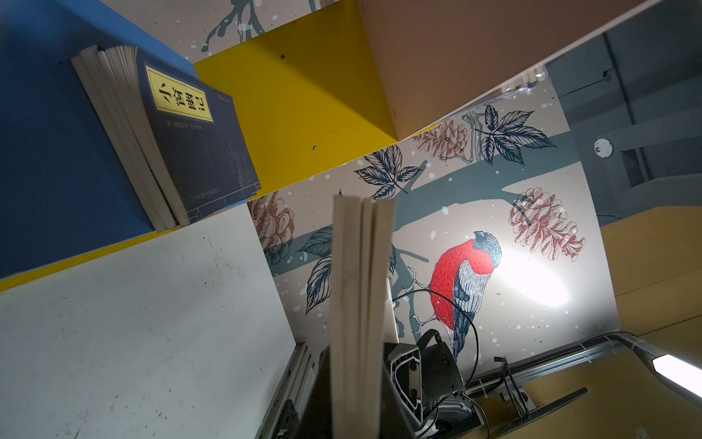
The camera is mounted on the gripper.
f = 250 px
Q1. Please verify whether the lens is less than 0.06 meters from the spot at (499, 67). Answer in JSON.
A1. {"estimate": false}

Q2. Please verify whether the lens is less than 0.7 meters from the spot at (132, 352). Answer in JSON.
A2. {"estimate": true}

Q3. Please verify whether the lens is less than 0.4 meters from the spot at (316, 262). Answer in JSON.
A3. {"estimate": false}

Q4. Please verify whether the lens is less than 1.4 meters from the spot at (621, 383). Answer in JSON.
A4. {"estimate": true}

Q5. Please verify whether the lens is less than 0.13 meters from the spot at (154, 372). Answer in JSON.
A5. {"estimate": false}

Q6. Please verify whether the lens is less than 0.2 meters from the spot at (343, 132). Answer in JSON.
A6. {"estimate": false}

